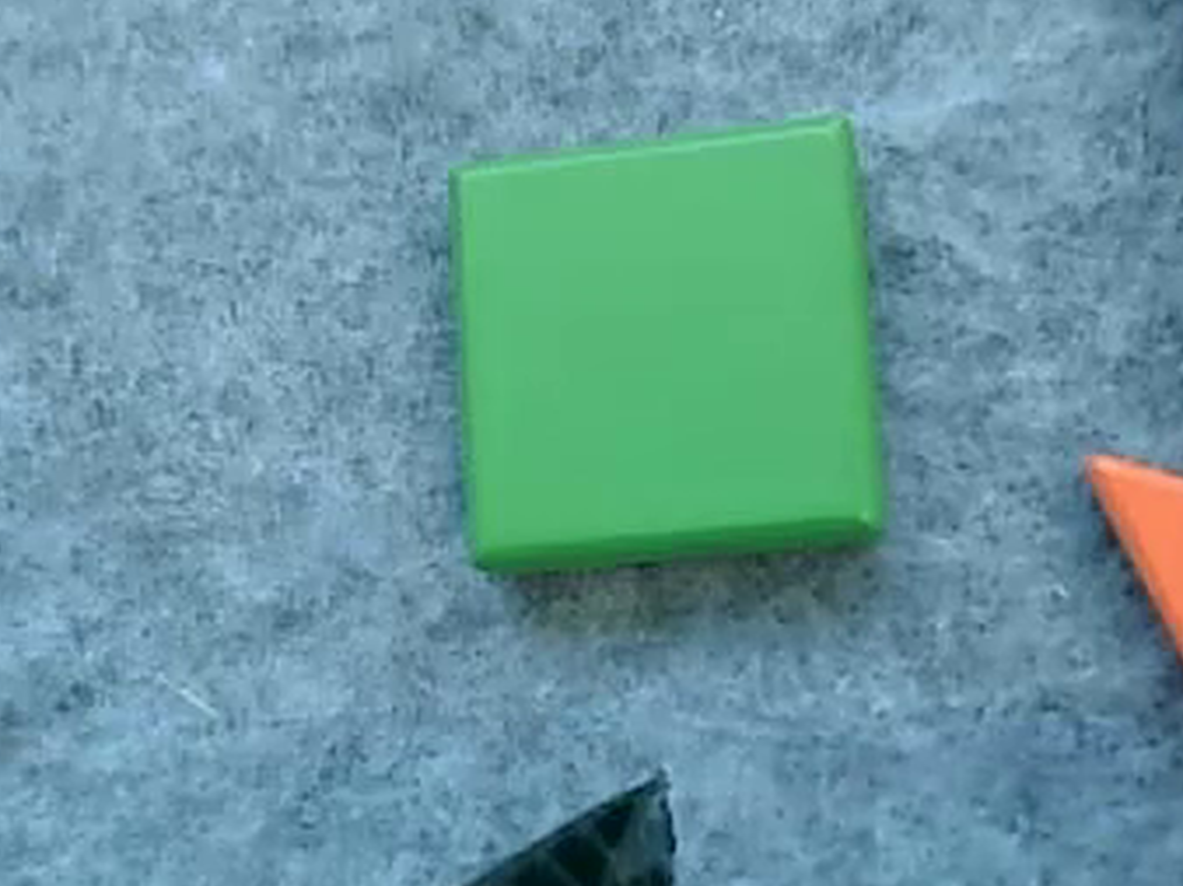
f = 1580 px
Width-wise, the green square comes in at 3.4 cm.
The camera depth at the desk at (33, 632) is 14.4 cm.
